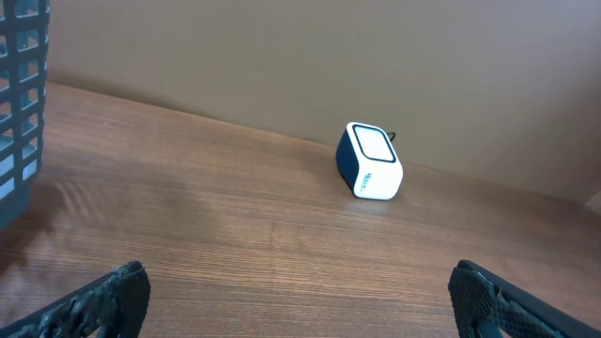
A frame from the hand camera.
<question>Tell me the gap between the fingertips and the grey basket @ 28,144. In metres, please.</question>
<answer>~0.29 metres</answer>
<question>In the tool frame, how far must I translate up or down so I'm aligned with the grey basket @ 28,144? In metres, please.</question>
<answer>down by 0.02 metres</answer>
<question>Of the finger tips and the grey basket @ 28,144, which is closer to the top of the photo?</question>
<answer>the grey basket @ 28,144</answer>
